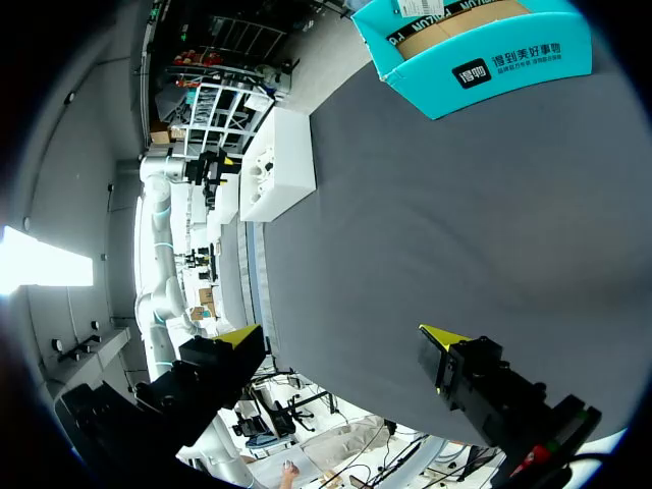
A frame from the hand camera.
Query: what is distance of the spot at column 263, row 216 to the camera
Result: 809 mm.
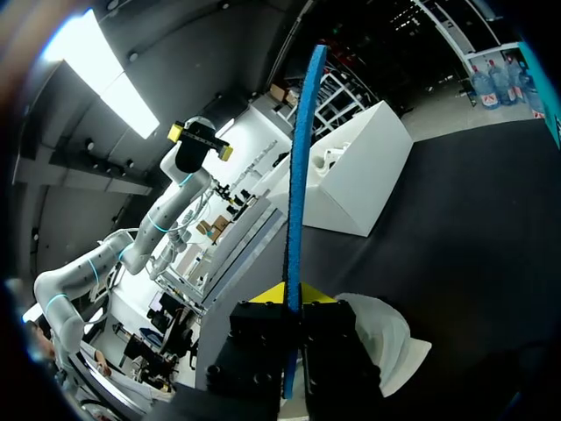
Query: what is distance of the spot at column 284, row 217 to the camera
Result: 844 mm.
